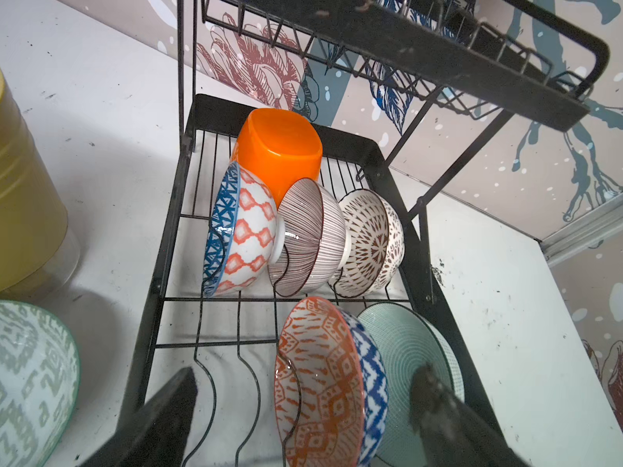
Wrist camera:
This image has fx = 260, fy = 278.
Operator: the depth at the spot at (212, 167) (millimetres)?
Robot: 363 mm
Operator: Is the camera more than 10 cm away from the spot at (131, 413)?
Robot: yes
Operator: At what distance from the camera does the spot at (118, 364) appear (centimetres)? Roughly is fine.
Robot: 21 cm
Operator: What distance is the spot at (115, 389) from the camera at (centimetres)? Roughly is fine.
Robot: 20 cm
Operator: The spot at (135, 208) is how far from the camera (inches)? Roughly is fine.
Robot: 12 in
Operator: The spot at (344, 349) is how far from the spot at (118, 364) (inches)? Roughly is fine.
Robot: 7 in
